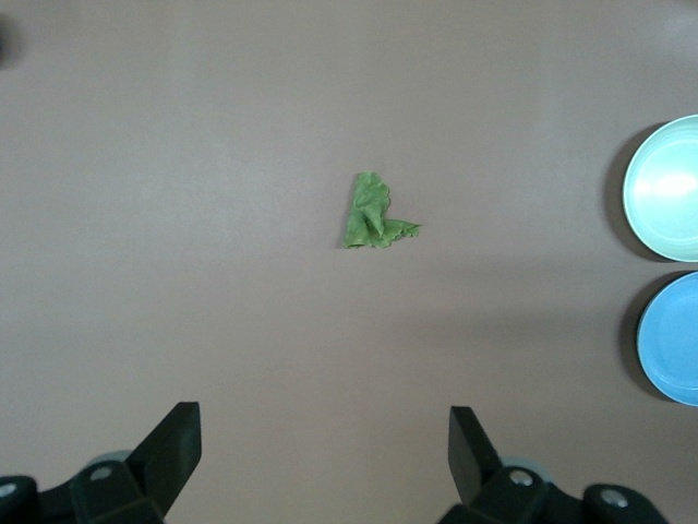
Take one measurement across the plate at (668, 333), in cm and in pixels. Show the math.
Real size ~ 15.7 cm
Opposite edges: (667, 286), (667, 395)
Size in the image = 395 - 286 = 109 px
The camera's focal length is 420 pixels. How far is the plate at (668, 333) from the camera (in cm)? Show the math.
Depth = focal length * real size / size in the image = 420 * 15.7 / 109 = 60.5 cm
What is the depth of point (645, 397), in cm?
62.2
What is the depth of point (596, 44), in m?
0.580
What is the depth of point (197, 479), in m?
0.651
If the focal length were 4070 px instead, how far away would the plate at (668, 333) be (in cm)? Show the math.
Depth = focal length * real size / size in the image = 4070 * 15.7 / 109 = 586.2 cm
